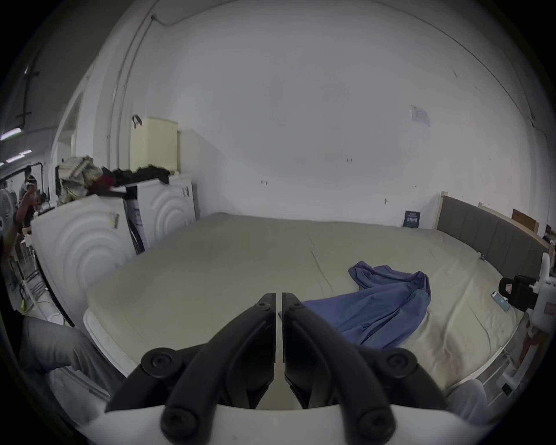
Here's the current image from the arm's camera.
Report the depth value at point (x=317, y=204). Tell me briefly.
About 1.22 m from the camera.

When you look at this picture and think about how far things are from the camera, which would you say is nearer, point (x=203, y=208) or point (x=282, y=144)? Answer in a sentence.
Point (x=282, y=144) is the nearer one.

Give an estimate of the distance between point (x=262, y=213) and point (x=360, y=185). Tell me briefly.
Roughly 0.80 m.

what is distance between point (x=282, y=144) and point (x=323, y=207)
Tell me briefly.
Roughly 0.56 m.

